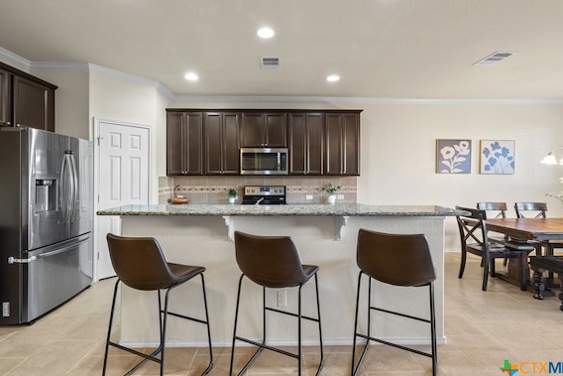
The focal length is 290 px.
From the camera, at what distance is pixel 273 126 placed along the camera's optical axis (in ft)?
15.1

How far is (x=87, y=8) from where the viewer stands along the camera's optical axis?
7.36 feet

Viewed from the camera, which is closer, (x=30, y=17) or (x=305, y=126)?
(x=30, y=17)

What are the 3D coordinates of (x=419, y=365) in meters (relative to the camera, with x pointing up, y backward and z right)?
(-1.18, -2.01, 0.92)

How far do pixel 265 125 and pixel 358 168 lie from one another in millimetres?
1641

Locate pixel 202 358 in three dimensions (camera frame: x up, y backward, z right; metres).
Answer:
(-1.18, -2.05, -0.55)

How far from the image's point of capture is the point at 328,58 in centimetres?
323

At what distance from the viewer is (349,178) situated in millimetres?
5007

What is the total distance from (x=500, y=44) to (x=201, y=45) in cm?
297

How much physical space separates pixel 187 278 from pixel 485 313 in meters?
2.74

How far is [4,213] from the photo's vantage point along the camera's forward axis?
7.85ft

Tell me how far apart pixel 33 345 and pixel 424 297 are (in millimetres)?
2943

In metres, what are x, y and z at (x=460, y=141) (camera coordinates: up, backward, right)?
(0.80, -5.02, 3.04)

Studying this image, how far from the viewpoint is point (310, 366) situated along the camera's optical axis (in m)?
1.98

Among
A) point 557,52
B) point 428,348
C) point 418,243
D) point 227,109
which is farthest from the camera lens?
point 227,109

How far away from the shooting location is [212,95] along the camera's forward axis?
4701mm

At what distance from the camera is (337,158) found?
4690 millimetres

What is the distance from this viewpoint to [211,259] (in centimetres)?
217

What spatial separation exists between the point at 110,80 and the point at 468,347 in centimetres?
456

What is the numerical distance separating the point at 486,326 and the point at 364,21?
2.78 m

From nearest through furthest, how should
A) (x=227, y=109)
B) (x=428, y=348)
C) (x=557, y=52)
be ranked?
(x=428, y=348), (x=557, y=52), (x=227, y=109)

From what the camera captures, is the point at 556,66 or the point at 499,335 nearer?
the point at 499,335

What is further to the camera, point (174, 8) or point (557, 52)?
point (557, 52)
